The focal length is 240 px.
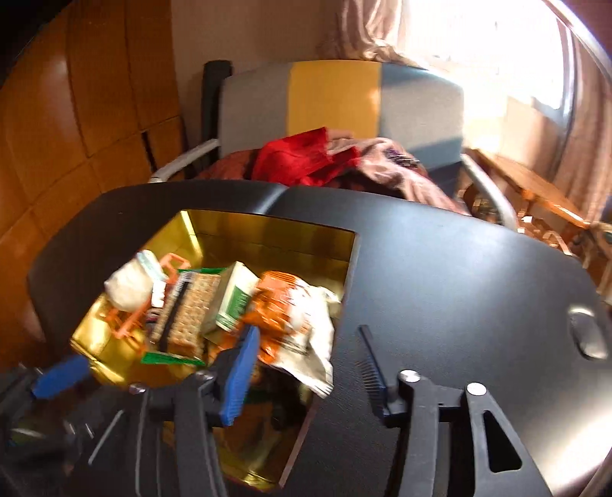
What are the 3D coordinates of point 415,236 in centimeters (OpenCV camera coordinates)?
(18.5, -5.3, 36.1)

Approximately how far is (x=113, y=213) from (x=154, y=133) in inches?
35.46

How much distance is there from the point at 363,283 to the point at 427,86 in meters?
0.910

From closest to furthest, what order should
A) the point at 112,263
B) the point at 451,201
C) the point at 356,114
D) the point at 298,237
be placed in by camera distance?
the point at 298,237
the point at 112,263
the point at 451,201
the point at 356,114

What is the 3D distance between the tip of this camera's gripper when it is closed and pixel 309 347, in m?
0.028

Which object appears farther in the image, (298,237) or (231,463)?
(298,237)

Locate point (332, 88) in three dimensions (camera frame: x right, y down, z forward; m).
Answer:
(0.110, -0.730, 0.749)

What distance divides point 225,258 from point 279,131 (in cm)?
81.7

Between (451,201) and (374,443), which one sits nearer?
(374,443)

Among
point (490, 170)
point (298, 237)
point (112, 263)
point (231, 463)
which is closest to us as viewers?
point (231, 463)

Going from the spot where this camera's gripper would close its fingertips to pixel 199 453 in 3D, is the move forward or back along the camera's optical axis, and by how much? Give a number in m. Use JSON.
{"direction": "back", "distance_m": 0.087}

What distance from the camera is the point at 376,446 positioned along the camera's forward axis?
0.511ft

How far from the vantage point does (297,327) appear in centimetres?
15.1

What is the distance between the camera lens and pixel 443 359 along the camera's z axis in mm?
211

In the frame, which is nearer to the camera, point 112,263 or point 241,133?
point 112,263

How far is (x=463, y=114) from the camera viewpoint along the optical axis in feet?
2.073

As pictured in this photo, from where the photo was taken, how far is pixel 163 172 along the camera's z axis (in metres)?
0.745

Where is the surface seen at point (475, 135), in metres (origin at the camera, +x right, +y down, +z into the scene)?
(0.913, -0.715, 0.861)

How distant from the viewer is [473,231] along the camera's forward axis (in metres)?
0.375

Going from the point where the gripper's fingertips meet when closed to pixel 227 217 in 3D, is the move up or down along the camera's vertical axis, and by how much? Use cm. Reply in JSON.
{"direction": "up", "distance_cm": 11.1}

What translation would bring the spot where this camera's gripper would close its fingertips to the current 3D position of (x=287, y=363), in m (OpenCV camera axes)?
(-0.013, 0.027, 0.020)

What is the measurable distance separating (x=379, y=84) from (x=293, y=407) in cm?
103.6

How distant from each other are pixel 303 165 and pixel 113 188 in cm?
104.7

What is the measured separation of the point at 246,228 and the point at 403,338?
25.2cm

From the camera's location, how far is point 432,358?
0.701ft

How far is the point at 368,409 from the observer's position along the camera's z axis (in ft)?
0.599

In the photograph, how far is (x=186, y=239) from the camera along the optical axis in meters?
0.353
